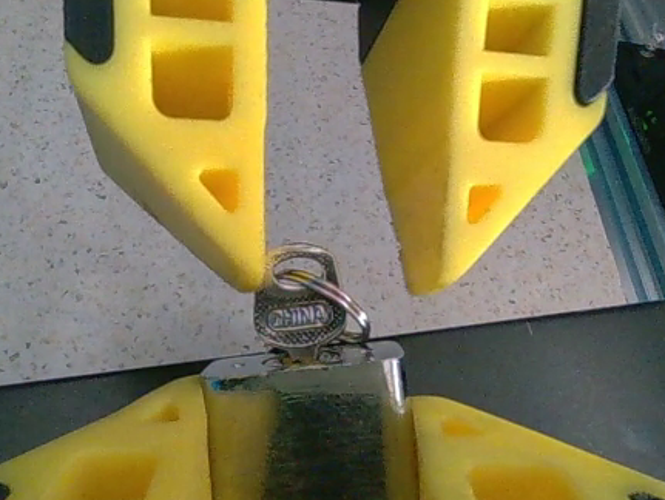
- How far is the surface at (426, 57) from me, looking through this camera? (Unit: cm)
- Depth: 9.4 cm.
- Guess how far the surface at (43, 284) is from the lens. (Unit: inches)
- Its depth is about 11.8 in.
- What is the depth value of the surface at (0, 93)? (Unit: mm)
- Roughly 353 mm from the viewpoint.
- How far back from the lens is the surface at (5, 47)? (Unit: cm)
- The camera is 37.1 cm from the surface at (5, 47).
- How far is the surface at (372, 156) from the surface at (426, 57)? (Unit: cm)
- I get 30.3 cm.
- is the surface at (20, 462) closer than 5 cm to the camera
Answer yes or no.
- No
